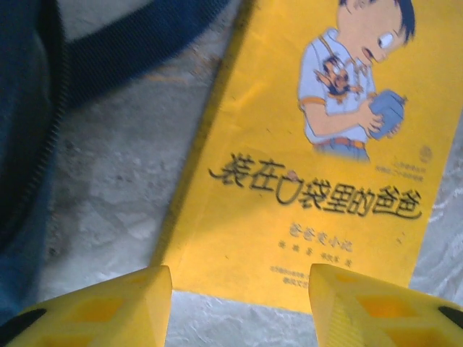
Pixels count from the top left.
To reach the zipper located at 51,28, the hand has to go left.
Lining up the fingers on the book located at 315,164 means moving them 0.038 m right and 0.016 m up.
In camera coordinates, the book located at 315,164 has a depth of 0.140 m.
In the pointing direction, the distance still to close between the jaws and the zipper located at 51,28 is 0.046 m.
The vertical component of the zipper located at 51,28's offset from the gripper axis, in the wrist image, is 0.075 m up.
